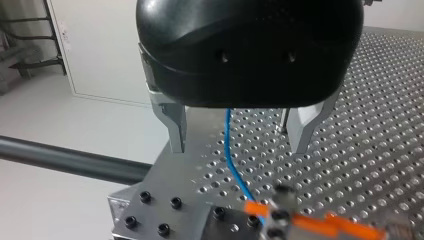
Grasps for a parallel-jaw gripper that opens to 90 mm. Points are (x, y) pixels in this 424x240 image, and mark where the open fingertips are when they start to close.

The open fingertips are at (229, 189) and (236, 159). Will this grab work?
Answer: No

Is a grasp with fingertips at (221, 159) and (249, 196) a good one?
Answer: No

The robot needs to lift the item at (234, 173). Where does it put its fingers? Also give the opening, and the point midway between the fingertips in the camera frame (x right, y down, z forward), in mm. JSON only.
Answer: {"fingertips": [[219, 175], [246, 172]], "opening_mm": 28, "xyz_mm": [19, 50, 316]}

